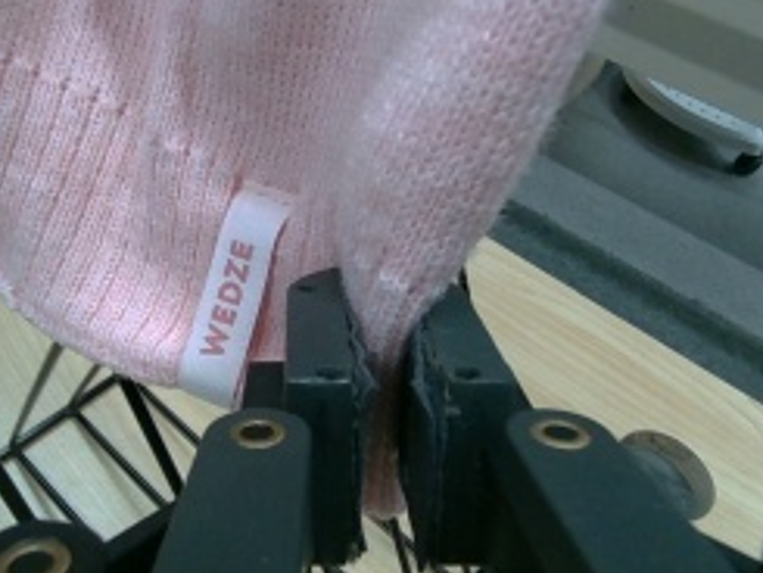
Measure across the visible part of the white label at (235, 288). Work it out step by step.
True span ~ 4.2 cm
Endpoints: (205, 397), (263, 187)
Span in pixels = sqrt((263 - 205)**2 + (397 - 187)**2) = 218 px
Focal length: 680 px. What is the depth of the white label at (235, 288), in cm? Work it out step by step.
Depth = focal length * true span / span in pixels = 680 * 4.2 / 218 = 13.1 cm
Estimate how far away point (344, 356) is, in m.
0.083
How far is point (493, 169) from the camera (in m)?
0.083
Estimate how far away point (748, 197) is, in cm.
154.5
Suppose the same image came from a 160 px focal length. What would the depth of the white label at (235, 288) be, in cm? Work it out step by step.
Depth = focal length * true span / span in pixels = 160 * 4.2 / 218 = 3.1 cm
